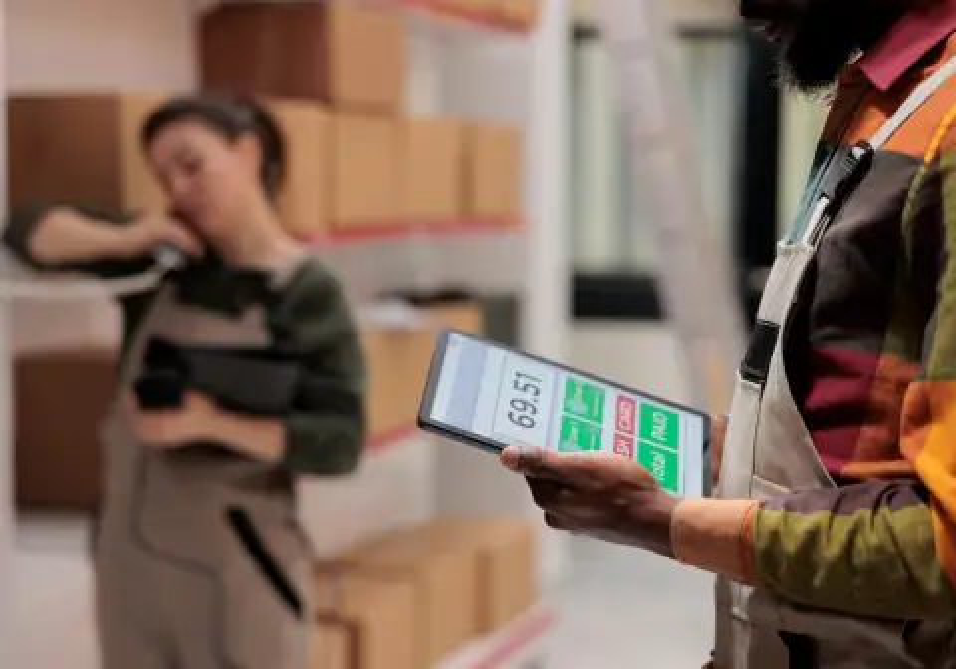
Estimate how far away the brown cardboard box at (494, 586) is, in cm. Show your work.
Endpoints: (485, 517), (484, 632)
Actual span ≈ 28.7 cm
Span in pixels = sqrt((485 - 484)^2 + (632 - 517)^2) = 115 px
Focal length ≈ 1530 px
Depth = focal length * actual span / span in pixels = 1530 * 28.7 / 115 = 381.8 cm
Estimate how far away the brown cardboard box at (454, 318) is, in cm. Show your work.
Endpoints: (424, 309), (483, 319)
Actual span ≈ 14.7 cm
Span in pixels = sqrt((483 - 424)^2 + (319 - 309)^2) = 60 px
Depth = focal length * actual span / span in pixels = 1530 * 14.7 / 60 = 374.9 cm
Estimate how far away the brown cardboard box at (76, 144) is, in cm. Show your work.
Endpoints: (8, 195), (163, 196)
Actual span ≈ 25.8 cm
Span in pixels = sqrt((163 - 8)^2 + (196 - 195)^2) = 155 px
Depth = focal length * actual span / span in pixels = 1530 * 25.8 / 155 = 254.7 cm
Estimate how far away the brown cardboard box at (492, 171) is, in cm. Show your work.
Endpoints: (491, 122), (491, 220)
Actual span ≈ 25.2 cm
Span in pixels = 220 - 122 = 98 px
Depth = focal length * actual span / span in pixels = 1530 * 25.2 / 98 = 393.4 cm
